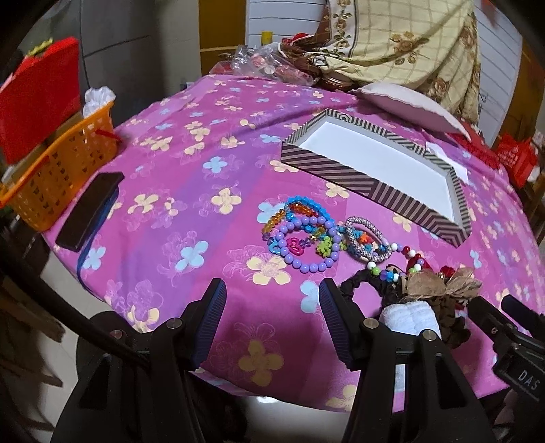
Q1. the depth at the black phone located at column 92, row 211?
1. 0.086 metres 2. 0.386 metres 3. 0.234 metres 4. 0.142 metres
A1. 3

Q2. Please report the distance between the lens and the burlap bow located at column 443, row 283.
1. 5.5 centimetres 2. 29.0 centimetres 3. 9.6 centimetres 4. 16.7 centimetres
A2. 4

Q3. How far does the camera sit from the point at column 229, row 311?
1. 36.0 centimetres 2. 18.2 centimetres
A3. 2

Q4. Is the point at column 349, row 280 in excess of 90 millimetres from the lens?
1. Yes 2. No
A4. 1

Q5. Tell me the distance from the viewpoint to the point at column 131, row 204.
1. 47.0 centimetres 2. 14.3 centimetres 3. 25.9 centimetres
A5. 3

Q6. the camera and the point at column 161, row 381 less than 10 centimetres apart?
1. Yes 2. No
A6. 1

